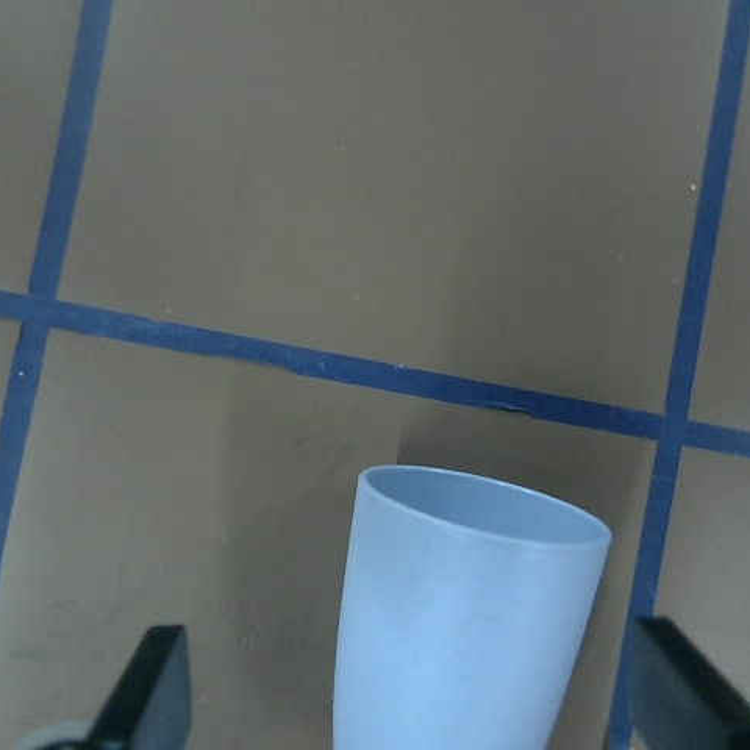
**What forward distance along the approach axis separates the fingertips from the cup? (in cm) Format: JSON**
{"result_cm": 3.6}

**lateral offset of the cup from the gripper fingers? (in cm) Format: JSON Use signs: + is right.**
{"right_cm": 2.1}

